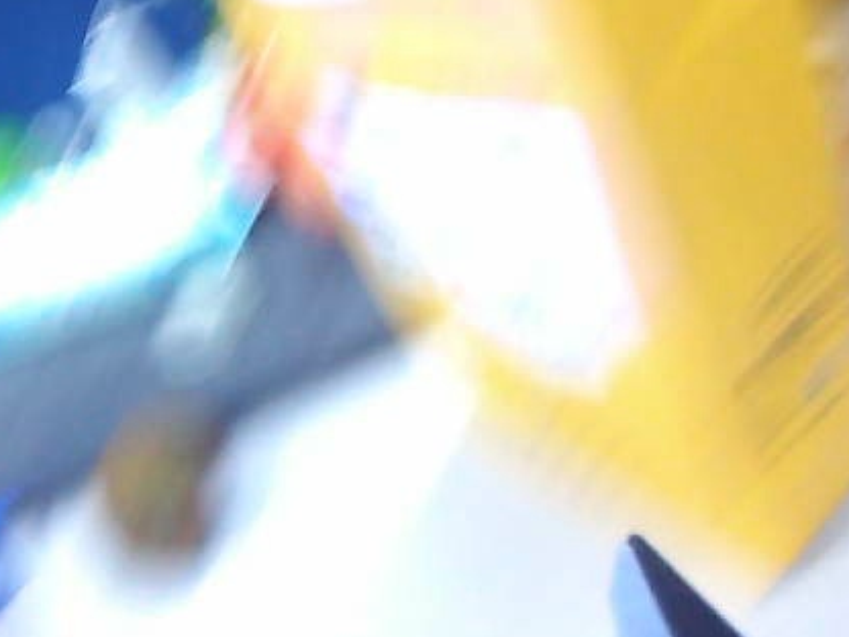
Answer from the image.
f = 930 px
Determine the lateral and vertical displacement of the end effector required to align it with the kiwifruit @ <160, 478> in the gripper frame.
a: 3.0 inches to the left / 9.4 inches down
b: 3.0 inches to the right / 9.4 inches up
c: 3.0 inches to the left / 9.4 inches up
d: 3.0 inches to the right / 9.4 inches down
a
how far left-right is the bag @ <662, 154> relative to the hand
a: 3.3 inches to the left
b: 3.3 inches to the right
b
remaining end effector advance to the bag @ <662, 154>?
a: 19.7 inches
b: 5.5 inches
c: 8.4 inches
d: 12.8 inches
b
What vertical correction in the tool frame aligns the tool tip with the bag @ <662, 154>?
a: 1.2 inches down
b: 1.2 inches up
a
